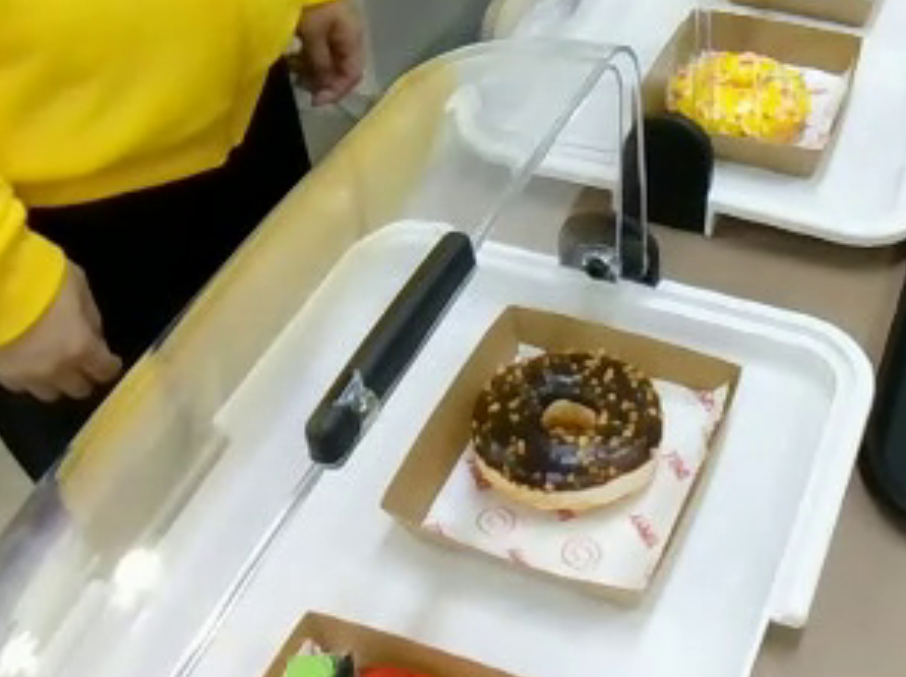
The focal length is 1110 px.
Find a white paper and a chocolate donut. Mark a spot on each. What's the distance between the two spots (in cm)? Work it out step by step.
White paper: pixel (611, 550), depth ≈ 50.4 cm
Chocolate donut: pixel (562, 422), depth ≈ 52.9 cm
Gap across the image ≈ 6.2 cm
Depth gap = 52.9 - 50.4 = 2.5 cm
Straight-line distance = √(gap across the image² + depth gap²) = √(6.2² + 2.5²) = 6.7 cm
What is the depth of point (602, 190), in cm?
67.1
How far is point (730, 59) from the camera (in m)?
0.742
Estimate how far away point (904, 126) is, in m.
0.735
